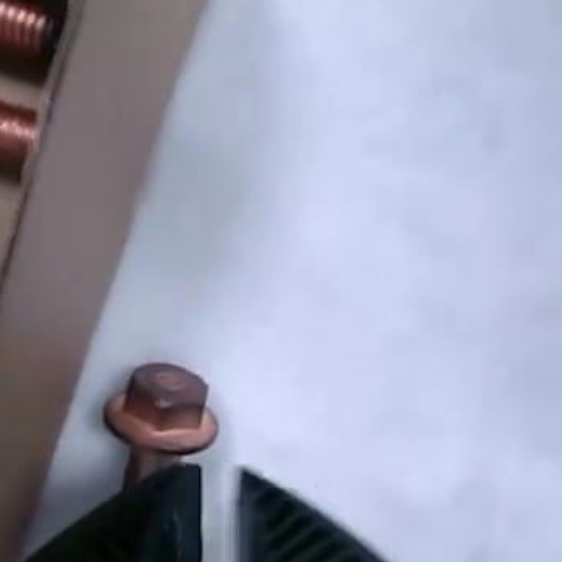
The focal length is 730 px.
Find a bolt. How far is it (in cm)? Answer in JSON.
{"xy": [163, 417], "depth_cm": 12.8}
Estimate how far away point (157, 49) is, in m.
0.11
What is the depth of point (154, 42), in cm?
10.7
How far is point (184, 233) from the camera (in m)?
0.14
